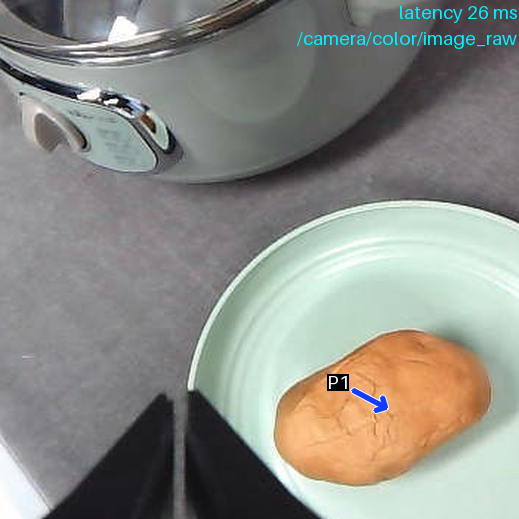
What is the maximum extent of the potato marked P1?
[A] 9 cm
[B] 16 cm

A

